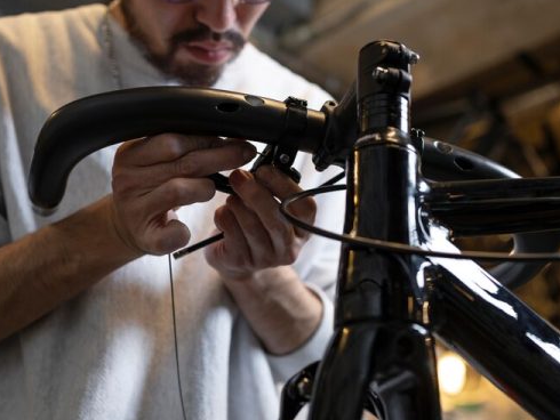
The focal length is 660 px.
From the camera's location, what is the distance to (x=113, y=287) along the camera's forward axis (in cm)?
57

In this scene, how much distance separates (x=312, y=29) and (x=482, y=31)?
0.52 metres

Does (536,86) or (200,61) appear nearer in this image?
(200,61)

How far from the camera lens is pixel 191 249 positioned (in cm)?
43

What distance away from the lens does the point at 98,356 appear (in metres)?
0.54

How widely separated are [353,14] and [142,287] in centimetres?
159

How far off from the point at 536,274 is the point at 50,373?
0.38 m

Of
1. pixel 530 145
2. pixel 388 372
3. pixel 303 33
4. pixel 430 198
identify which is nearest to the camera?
pixel 388 372

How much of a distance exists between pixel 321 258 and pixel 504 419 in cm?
196

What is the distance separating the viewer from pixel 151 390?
0.56m

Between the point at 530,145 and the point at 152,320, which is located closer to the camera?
the point at 152,320

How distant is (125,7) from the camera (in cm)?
74

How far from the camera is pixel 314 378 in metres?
0.28

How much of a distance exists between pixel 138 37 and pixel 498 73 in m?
1.88

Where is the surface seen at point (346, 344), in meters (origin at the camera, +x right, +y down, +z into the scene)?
(0.03, 0.05, 0.25)

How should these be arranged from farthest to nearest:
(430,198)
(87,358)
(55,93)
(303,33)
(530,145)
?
(530,145) > (303,33) > (55,93) > (87,358) > (430,198)

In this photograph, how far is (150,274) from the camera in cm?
59

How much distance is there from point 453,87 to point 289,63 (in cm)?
63

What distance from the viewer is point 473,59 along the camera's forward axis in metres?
2.14

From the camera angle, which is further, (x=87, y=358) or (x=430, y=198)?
(x=87, y=358)

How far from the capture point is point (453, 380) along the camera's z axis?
97.3 inches

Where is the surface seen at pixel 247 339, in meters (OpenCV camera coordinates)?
(-0.03, 0.12, 0.62)

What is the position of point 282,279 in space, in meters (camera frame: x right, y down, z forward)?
(0.00, 0.06, 0.59)
